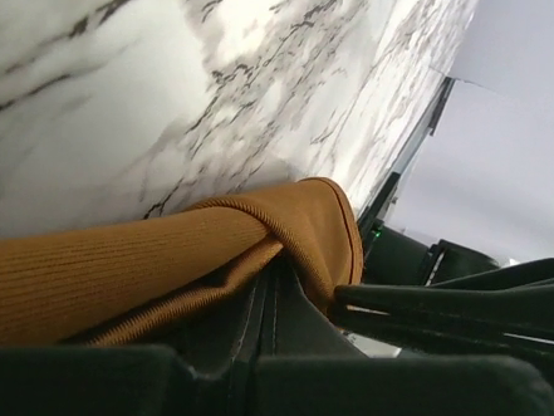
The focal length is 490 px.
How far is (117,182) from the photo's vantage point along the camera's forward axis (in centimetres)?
7.7

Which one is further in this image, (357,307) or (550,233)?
(550,233)

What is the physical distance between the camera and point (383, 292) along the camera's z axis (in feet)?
0.41

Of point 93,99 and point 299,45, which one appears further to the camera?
point 299,45

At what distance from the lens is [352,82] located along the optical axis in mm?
186

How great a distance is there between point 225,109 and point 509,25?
1.914 ft

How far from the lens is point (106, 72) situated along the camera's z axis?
64 millimetres

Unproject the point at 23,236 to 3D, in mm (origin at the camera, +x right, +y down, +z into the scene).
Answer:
(-32, 4, 63)

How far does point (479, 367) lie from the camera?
3.2cm

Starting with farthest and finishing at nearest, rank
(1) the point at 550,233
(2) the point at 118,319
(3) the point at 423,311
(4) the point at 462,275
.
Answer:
(1) the point at 550,233 > (4) the point at 462,275 > (3) the point at 423,311 > (2) the point at 118,319

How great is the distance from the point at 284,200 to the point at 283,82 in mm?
30

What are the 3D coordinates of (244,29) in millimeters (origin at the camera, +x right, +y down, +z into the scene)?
(-6, -33, 91)

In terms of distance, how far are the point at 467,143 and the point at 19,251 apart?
71.1 cm

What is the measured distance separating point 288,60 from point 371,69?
0.321 ft

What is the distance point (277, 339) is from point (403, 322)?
0.05 meters

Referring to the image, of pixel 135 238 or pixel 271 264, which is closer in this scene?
pixel 135 238

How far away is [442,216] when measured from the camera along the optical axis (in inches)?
31.40

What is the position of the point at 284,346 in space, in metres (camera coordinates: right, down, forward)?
(0.001, 0.022, 0.077)

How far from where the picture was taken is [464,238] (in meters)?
0.80

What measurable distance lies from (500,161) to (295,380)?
732mm

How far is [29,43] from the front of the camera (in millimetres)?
51

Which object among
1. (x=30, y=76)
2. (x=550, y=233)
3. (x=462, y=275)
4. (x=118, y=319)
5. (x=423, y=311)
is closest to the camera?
(x=30, y=76)

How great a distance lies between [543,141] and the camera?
2.096 ft
